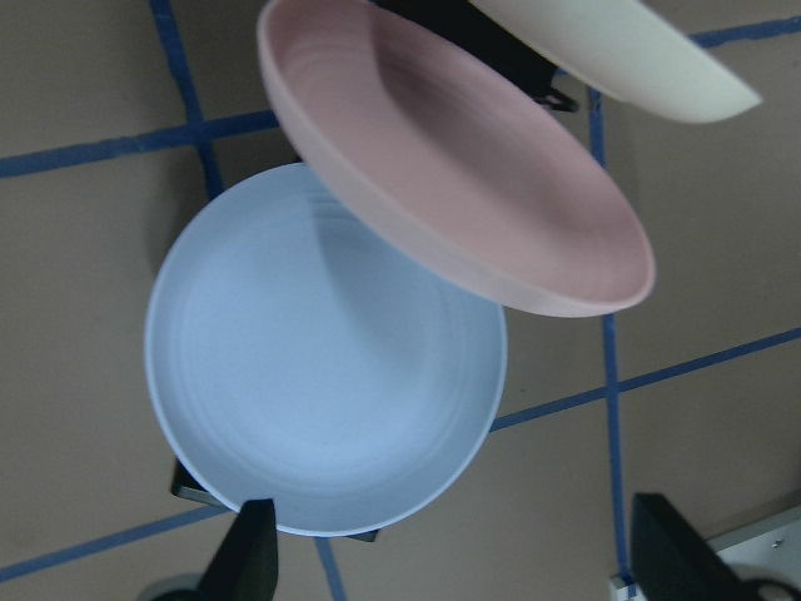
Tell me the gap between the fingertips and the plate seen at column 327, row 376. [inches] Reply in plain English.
Straight-line range from the fingertips to the plate seen at column 327, row 376: 7.9 inches.
